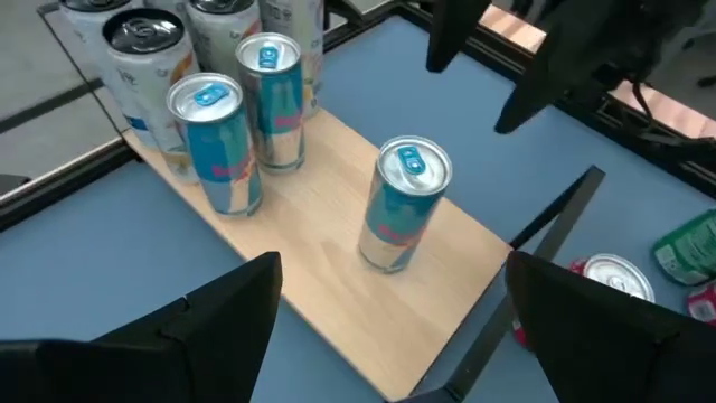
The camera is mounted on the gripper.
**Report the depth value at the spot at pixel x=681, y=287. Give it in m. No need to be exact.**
Approximately 0.42 m

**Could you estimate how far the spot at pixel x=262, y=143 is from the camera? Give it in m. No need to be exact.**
Approximately 0.34 m

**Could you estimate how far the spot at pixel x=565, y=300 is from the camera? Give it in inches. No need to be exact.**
Approximately 3 in

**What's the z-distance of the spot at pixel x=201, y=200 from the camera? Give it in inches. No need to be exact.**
Approximately 14 in

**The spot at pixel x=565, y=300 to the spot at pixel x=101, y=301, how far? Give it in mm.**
Approximately 394 mm

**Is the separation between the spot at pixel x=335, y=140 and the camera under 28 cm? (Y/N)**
N

